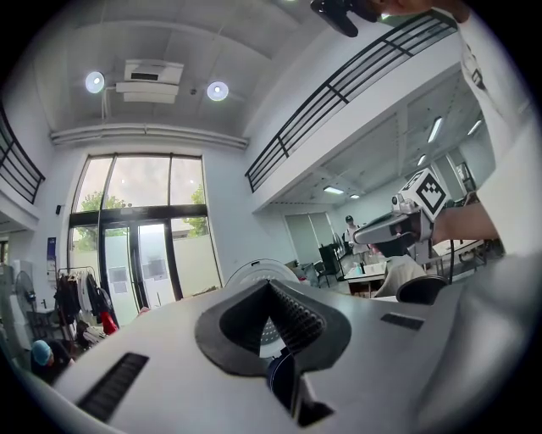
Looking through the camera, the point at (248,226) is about 3.42 metres away.
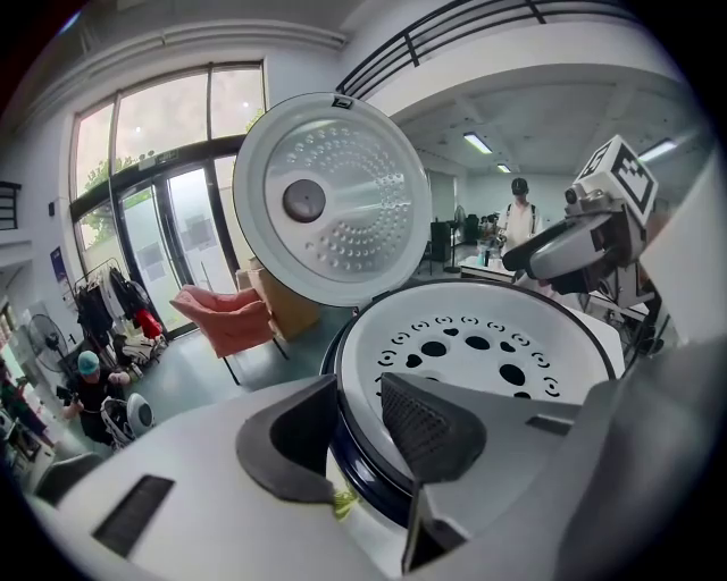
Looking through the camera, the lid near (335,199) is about 0.18 metres away.
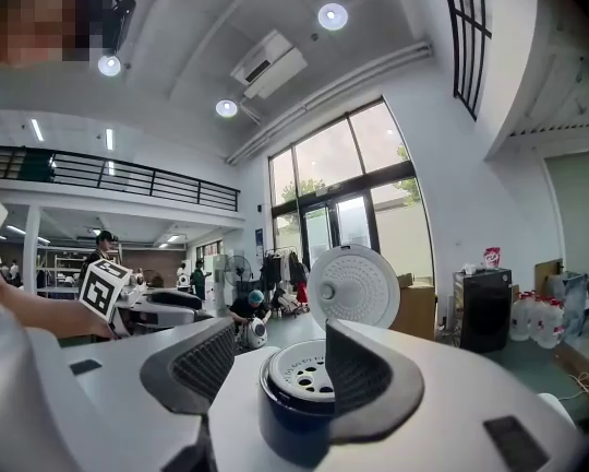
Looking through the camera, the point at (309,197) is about 3.90 metres away.
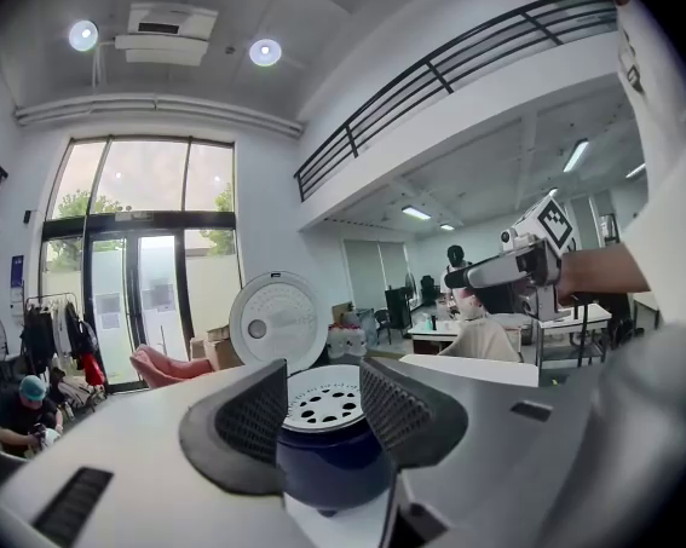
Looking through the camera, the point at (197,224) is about 2.47 metres away.
